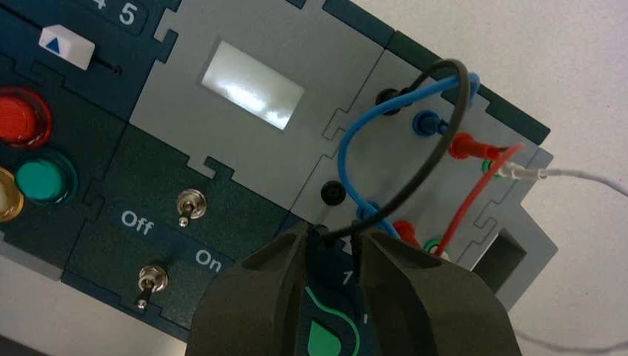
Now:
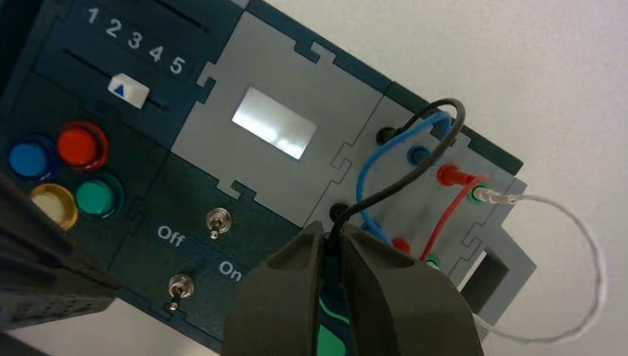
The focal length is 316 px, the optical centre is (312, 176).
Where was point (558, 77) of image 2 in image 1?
[587, 29]
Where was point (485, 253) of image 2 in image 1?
[498, 234]
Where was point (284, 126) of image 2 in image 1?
[264, 89]
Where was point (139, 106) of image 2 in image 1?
[83, 66]
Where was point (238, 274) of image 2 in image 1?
[217, 263]
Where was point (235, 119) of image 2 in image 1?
[204, 81]
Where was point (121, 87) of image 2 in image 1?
[55, 41]
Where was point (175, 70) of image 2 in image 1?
[126, 20]
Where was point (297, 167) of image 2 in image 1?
[281, 140]
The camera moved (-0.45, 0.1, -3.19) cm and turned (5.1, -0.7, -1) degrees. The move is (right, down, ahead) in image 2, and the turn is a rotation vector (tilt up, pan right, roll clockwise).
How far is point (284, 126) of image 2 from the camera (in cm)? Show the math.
In image 1: (264, 89)
Lens distortion: small
With the camera's turn undone = (264, 89) rotated by (-5.1, 0.7, 1) degrees = (270, 118)
Disparity in x = 270 - 284 = -14 px
Pixels from centre = 270 - 312 = -42 px
Depth = (focal length * move right - pixels from centre * move ahead) / disparity = (316 * (-0.45) - (-42) * (-3.19)) / (-14) = (-142.2 - 133.98) / (-14) = -276.18 / (-14) = 19.7 cm
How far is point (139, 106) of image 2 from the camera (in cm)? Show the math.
In image 1: (83, 66)
Lens distortion: small
With the camera's turn undone = (83, 66) rotated by (-5.1, 0.7, 1) degrees = (96, 94)
Disparity in x = 96 - 139 = -43 px
Pixels from centre = 96 - 312 = -216 px
Depth = (focal length * move right - pixels from centre * move ahead) / disparity = (316 * (-0.45) - (-216) * (-3.19)) / (-43) = (-142.2 - 689.04) / (-43) = -831.24 / (-43) = 19.3 cm
